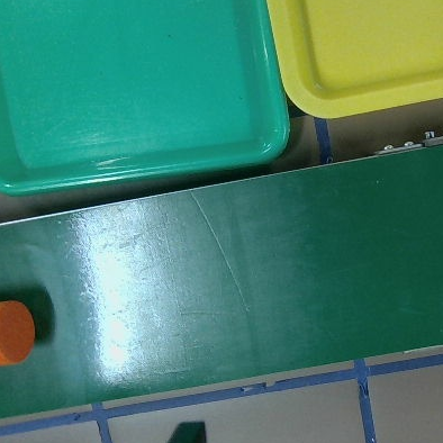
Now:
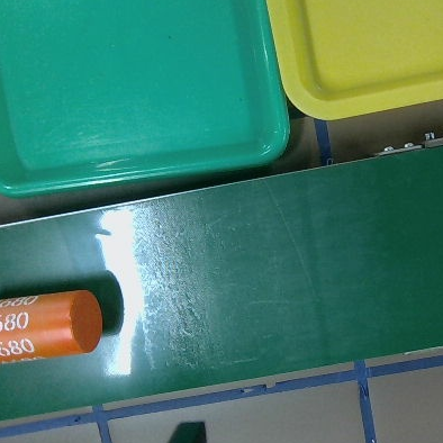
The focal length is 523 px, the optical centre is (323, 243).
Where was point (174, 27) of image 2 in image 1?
[174, 26]
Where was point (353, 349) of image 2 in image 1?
[353, 347]
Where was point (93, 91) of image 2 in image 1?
[93, 90]
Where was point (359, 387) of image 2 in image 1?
[358, 386]
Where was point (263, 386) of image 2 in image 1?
[263, 384]
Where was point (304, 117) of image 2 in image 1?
[304, 116]
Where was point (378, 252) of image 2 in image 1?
[377, 251]
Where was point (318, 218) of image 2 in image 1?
[318, 217]
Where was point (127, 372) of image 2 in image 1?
[126, 371]
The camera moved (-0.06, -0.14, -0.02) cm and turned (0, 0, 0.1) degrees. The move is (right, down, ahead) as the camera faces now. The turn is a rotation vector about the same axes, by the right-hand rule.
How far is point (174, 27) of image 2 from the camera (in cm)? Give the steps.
In image 1: (174, 26)
Lens distortion: small
Corrected for the turn = (174, 26) rotated by (0, 0, -0.1) degrees = (174, 26)
Parallax in y = 26 - 27 = -1 px, too small to triangulate
Depth ≈ 42.0 cm
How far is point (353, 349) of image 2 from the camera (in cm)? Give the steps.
In image 1: (353, 347)
Lens distortion: small
Corrected for the turn = (353, 347) rotated by (0, 0, -0.1) degrees = (353, 347)
Parallax in y = 347 - 349 = -2 px, too small to triangulate
Depth ≈ 39.6 cm
